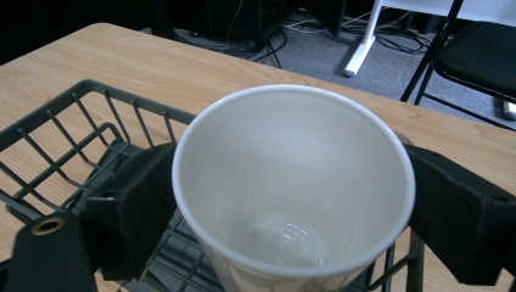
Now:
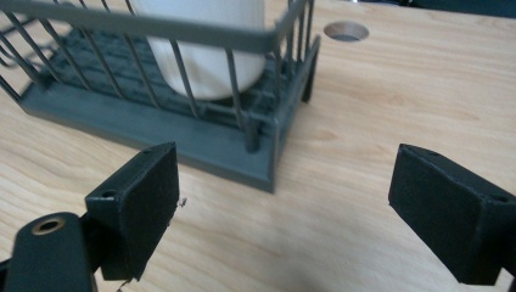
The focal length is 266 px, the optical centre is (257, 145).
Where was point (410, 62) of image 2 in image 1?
hidden
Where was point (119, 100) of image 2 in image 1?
[161, 259]
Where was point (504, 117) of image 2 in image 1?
out of view
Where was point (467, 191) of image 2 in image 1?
on the gripper
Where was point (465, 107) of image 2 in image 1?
out of view
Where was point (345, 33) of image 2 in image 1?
hidden
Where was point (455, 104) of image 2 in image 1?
out of view
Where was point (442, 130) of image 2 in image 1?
out of view
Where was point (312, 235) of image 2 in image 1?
out of view
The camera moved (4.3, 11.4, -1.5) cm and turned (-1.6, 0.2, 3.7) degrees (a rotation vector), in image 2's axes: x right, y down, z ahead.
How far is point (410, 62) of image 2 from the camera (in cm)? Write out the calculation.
Match in image 1: hidden, so can't triangulate
Depth by eye: about 25.2 cm
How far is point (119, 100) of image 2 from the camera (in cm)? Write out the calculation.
Match in image 1: (161, 259)
Lens distortion: small
With the camera's turn undone = (161, 259) rotated by (1.6, -0.2, -3.7) degrees = (168, 256)
Disparity in y = 256 - 100 = 156 px
Pixels from centre = 256 - 145 = 111 px
Depth = (focal length * move down - pixels from centre * move ahead) / disparity = (266 * 11.4 - 111 * (-1.5)) / 156 = (3032.4 - (-166.5)) / 156 = 3198.9 / 156 = 20.5 cm
